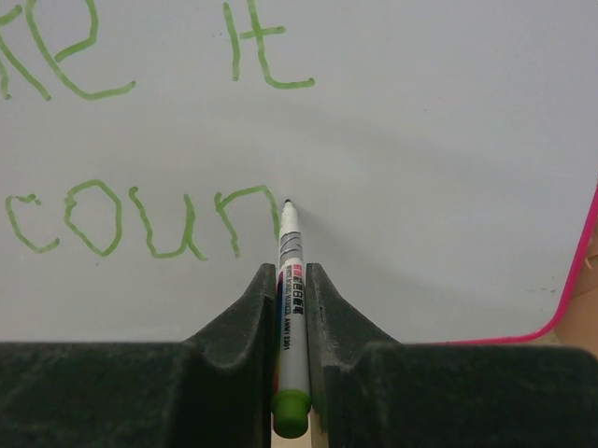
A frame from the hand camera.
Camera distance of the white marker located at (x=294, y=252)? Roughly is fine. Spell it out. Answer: fifteen centimetres
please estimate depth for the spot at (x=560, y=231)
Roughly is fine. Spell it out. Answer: twenty-three centimetres
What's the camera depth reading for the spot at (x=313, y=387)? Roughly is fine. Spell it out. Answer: nine centimetres
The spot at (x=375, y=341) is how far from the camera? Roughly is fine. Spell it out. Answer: eight centimetres
